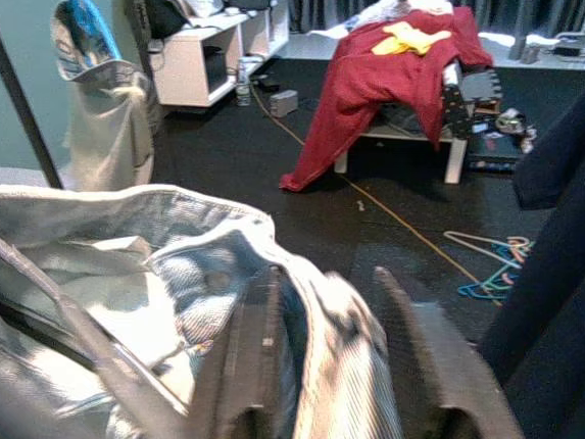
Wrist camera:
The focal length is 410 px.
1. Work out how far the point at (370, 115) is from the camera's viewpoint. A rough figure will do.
about 134 cm
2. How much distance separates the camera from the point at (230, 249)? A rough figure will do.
about 12 cm
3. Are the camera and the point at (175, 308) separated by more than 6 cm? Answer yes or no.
yes
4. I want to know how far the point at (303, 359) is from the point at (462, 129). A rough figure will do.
about 125 cm
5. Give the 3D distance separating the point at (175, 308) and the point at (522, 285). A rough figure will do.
about 57 cm
